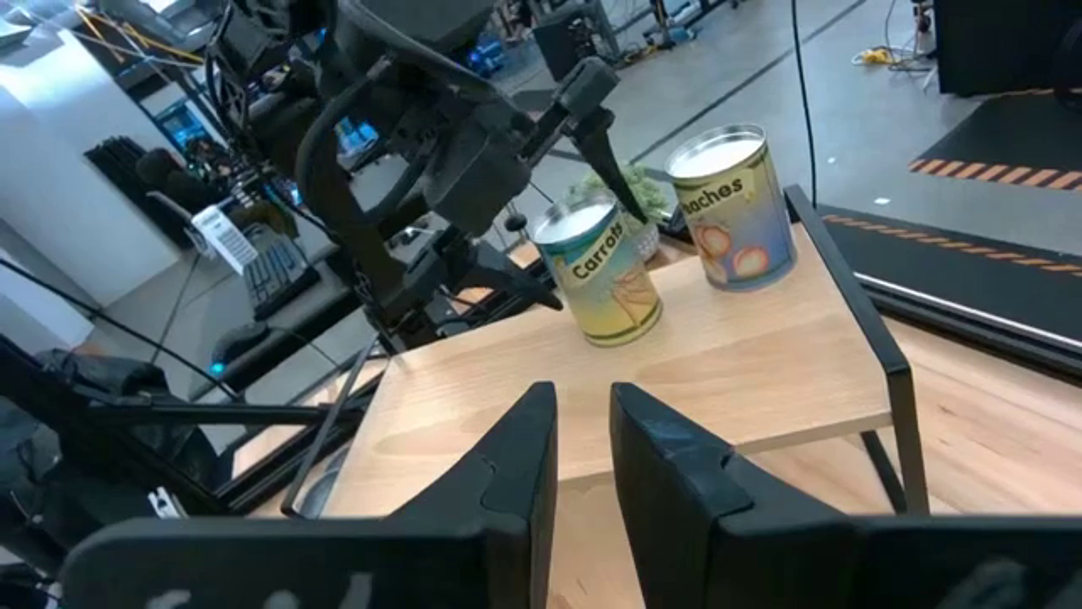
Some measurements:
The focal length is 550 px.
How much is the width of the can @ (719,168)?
0.062 m.

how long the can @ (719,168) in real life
0.115 m.

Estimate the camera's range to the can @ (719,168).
0.342 m.

